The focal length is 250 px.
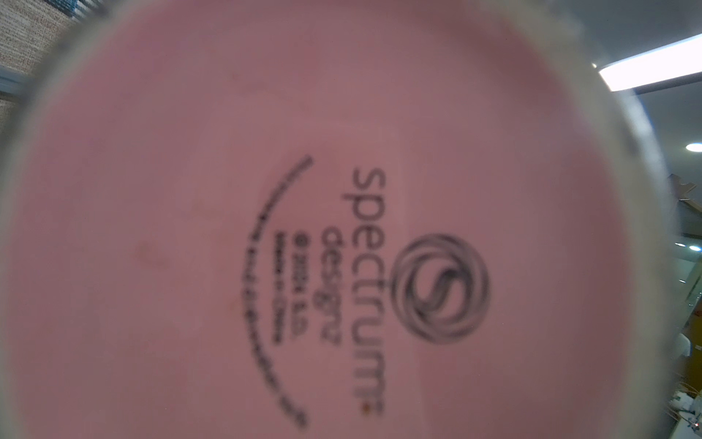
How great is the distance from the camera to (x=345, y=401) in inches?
2.33

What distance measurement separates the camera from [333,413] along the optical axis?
6.6 cm

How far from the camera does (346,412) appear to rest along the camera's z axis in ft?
0.21

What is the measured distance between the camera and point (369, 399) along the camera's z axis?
44 millimetres
